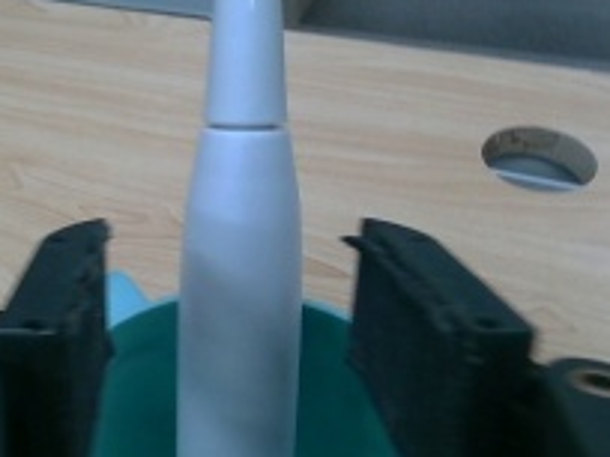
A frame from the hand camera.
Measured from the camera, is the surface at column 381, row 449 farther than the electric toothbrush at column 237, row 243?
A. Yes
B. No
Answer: A
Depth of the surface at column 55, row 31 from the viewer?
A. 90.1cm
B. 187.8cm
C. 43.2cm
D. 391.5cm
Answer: C
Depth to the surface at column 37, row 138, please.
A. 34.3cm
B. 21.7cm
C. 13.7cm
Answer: A
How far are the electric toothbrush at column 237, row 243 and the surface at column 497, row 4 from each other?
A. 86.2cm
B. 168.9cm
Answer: B
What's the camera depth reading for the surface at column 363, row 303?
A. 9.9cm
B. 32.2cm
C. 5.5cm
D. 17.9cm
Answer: A
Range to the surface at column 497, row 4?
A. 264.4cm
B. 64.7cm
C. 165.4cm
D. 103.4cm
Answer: C
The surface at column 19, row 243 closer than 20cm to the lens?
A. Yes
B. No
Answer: B
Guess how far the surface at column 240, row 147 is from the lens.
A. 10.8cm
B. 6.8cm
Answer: A
